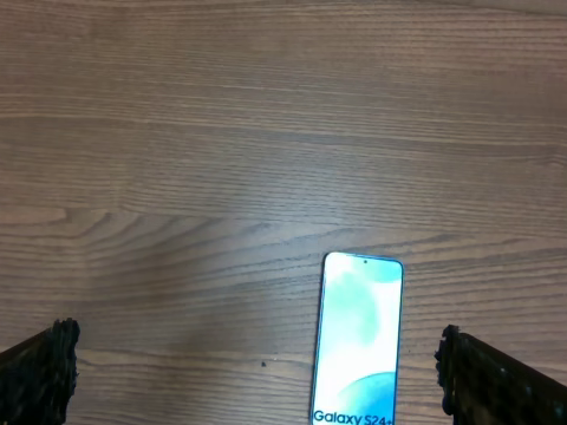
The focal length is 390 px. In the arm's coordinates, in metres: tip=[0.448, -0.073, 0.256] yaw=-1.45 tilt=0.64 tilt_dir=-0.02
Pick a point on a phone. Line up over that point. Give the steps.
Phone: at (353, 391)
Where the gripper would land: (231, 300)
Offset right in the image ~ 0.109 m
Offset up in the image ~ -0.079 m
Image right, in the arm's axes = (cos(yaw), sin(yaw)) = (cos(-1.45), sin(-1.45)) = (0.121, -0.993)
Image up, in the arm's axes = (-sin(yaw), cos(yaw)) = (0.993, 0.121)
Move = offset right * image right + offset up * image up = 0.109 * (0.121, -0.993) + (-0.079) * (0.993, 0.121) = (-0.065, -0.118) m
Goal = tip + move = (0.448, -0.073) + (-0.065, -0.118) = (0.383, -0.191) m
Distance to move = sqrt((-0.065)**2 + (-0.118)**2) = 0.135 m
Lined up already (within 0.02 m)? 0.135 >= 0.02, so no
